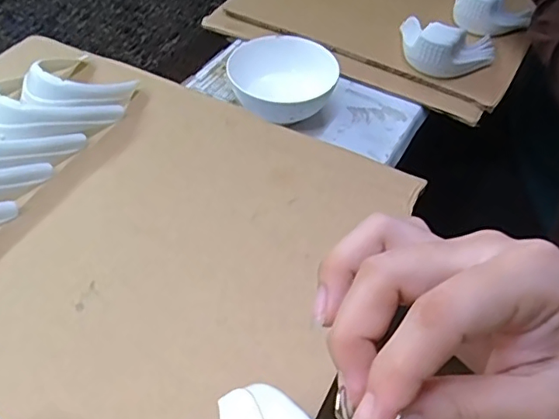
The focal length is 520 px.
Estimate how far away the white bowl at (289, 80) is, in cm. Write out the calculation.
Endpoints: (225, 71), (340, 72)
Physical size: about 12.8 cm
Size in the image = sqrt((340 - 225)^2 + (72 - 71)^2) = 115 px
Depth = focal length * physical size / size in the image = 520 * 12.8 / 115 = 57.9 cm
